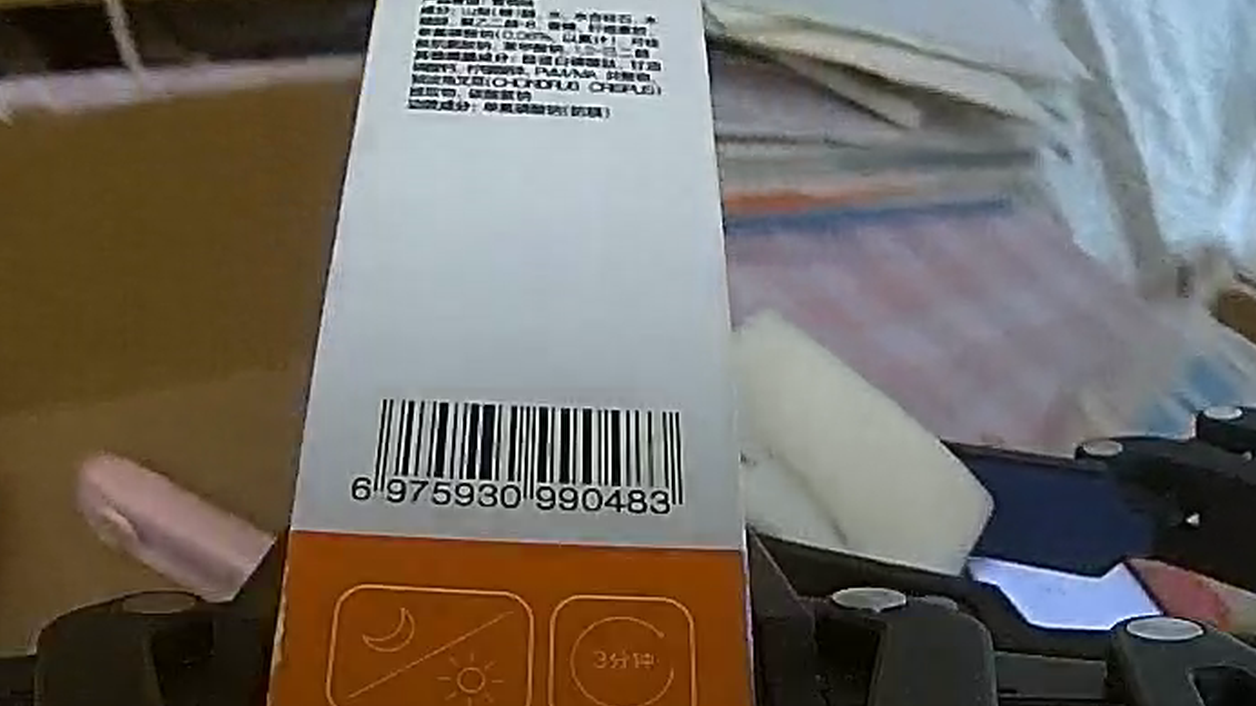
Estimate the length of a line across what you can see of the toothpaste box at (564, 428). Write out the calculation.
Actual size ≈ 3.7 cm
Endpoints: (303, 421), (734, 434)
Apparent size = √((734 - 303)² + (434 - 421)²) = 431 px
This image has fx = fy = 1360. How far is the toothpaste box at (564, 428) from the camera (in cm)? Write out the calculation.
Distance from the camera = focal length × actual size / apparent size = 1360 × 3.7 / 431 = 11.7 cm
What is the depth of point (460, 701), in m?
0.10
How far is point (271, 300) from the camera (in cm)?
44.6
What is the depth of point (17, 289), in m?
0.39
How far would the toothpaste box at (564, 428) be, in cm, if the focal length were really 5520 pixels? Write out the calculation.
Distance from the camera = focal length × actual size / apparent size = 5520 × 3.7 / 431 = 47.4 cm
